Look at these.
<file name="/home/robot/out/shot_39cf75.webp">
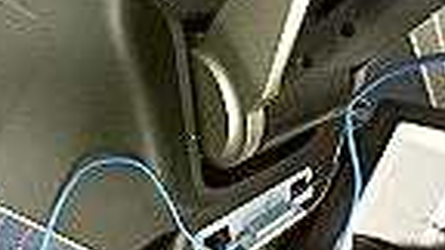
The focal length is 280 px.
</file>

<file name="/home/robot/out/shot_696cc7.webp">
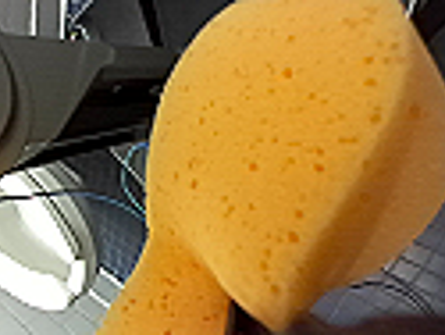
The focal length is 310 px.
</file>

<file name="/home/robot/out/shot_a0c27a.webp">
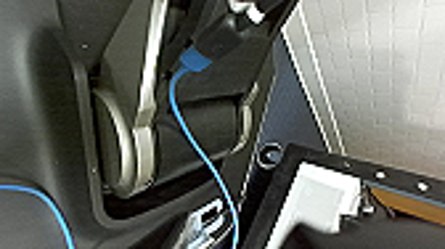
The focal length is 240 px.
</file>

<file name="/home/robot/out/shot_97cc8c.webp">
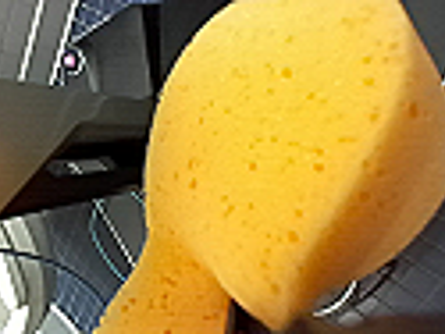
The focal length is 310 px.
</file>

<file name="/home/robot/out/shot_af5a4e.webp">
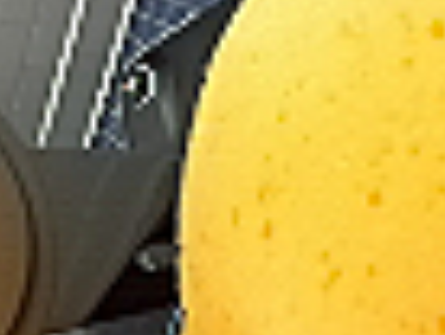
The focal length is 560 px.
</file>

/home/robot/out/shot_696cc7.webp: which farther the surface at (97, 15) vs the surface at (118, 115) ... The surface at (97, 15).
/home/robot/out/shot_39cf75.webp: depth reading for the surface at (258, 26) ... 18.3 centimeters.
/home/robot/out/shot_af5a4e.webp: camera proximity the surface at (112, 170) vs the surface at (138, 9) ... The surface at (112, 170).
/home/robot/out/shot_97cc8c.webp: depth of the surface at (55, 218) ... 106.4 centimeters.
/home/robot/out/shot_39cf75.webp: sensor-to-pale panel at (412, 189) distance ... 81.1 centimeters.
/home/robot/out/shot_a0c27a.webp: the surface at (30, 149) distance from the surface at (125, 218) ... 12.1 centimeters.
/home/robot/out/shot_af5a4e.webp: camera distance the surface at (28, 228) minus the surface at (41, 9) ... -107.3 centimeters.
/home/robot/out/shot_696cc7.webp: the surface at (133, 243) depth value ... 112.4 centimeters.
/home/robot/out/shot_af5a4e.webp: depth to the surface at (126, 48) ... 120.4 centimeters.
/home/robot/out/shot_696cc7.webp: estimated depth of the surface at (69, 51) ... 23.2 centimeters.
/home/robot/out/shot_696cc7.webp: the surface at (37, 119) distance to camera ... 20.3 centimeters.
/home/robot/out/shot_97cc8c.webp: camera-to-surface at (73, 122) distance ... 18.8 centimeters.
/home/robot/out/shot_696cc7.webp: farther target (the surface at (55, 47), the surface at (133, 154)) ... The surface at (133, 154).
